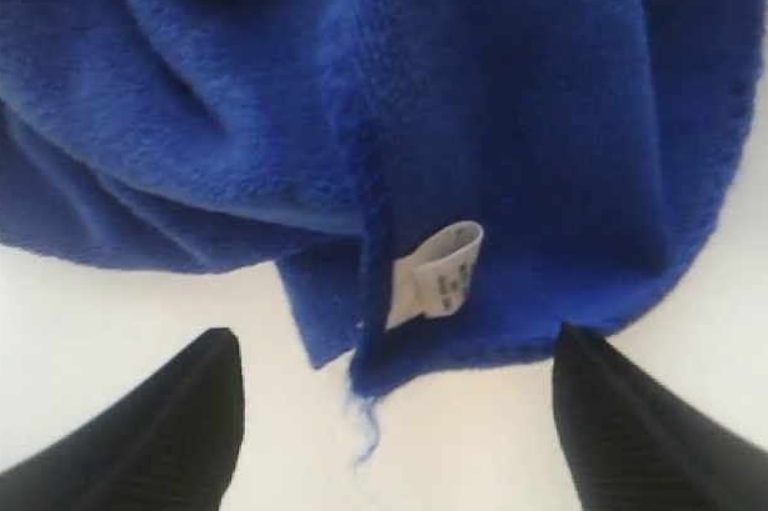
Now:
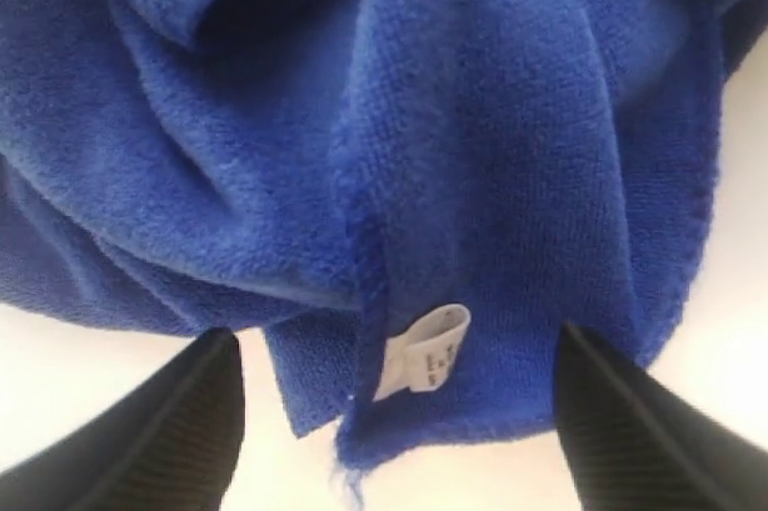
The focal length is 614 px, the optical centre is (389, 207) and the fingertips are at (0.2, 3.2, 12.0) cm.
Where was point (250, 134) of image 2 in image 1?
[241, 47]
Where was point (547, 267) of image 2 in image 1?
[568, 178]
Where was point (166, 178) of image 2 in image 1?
[157, 101]
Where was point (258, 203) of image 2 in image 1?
[250, 120]
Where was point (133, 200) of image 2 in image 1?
[122, 125]
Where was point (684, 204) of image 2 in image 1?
[722, 103]
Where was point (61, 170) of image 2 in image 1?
[48, 98]
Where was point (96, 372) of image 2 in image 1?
[115, 314]
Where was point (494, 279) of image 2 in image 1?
[509, 192]
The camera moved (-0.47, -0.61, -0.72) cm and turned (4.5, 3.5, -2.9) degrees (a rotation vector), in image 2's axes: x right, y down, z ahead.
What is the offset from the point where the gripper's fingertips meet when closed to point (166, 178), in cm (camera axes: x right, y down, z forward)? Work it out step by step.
In image 1: (157, 101)
Lens distortion: small
With the camera's turn undone = (157, 101) rotated by (-4.5, -3.5, 2.9) degrees = (121, 135)
Parallax in x = 121 − 166 = -45 px
Pixels from centre = 121 − 389 = -268 px
Depth = (focal length × move right − pixels from centre × move ahead) / parallax = (614 × (-0.47) − (-268) × (-0.72)) / (-45) = (-288.58 − 192.96) / (-45) = -481.54 / (-45) = 10.7 cm
Right of the camera = (x − centre x) × depth / focal length = (166 − 389) × 10.7 / 614 = -3.9 cm
Down from the camera = (y − centre y) × depth / focal length = (178 − 207) × 10.7 / 614 = -0.5 cm
From the fingertips = (right, down, depth) − fingertips = (-3.9, -0.5, 10.7) − (0.2, 3.2, 12.0) = (-4.1, -3.7, -1.3) cm
Between the fingers? no
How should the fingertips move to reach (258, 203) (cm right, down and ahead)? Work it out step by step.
In image 1: (250, 120)
Lens distortion: small
With the camera's turn undone = (250, 120) rotated by (-4.5, -3.5, 2.9) degrees = (215, 160)
Parallax in x = 215 − 258 = -43 px
Pixels from centre = 215 − 389 = -174 px
Depth = (focal length × move right − pixels from centre × move ahead) / parallax = (614 × (-0.47) − (-174) × (-0.72)) / (-43) = (-288.58 − 125.28) / (-43) = -413.86 / (-43) = 9.6 cm
Right of the camera = (x − centre x) × depth / focal length = (258 − 389) × 9.6 / 614 = -2.0 cm
Down from the camera = (y − centre y) × depth / focal length = (203 − 207) × 9.6 / 614 = -0.1 cm
From the fingertips = (right, down, depth) − fingertips = (-2.0, -0.1, 9.6) − (0.2, 3.2, 12.0) = (-2.2, -3.3, -2.4) cm
Between the fingers? no
